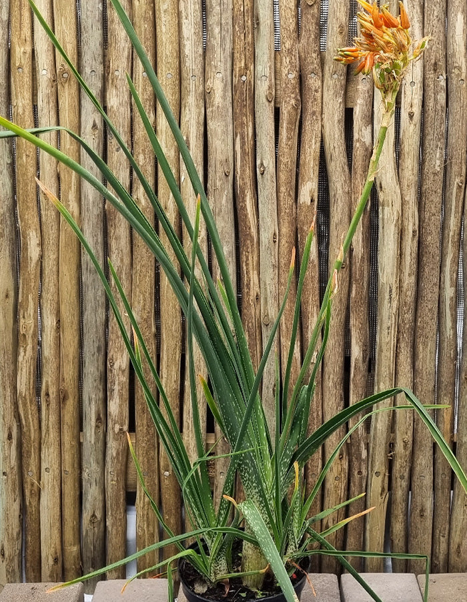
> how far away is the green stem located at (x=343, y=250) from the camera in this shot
1.39 m.
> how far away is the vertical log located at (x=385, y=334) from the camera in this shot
1.97 m.
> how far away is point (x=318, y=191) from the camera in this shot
1.98 m.
